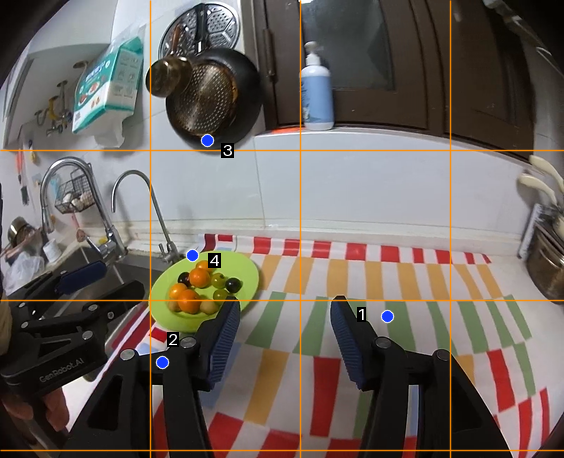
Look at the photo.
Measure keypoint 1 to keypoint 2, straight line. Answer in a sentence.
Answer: Keypoint 1 and keypoint 2 are 32.4 cm apart.
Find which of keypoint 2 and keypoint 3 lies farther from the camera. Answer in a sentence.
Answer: Of the pair keypoint 2 and keypoint 3, the one farther out is keypoint 3.
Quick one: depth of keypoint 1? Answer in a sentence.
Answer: The distance from the camera to keypoint 1 is 30.1 cm.
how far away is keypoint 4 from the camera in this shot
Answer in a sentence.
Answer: In camera coordinates, keypoint 4 has a depth of 46.2 cm.
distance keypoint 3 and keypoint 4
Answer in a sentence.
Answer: Measured in 3D, the distance from keypoint 3 to keypoint 4 is 25.5 cm.
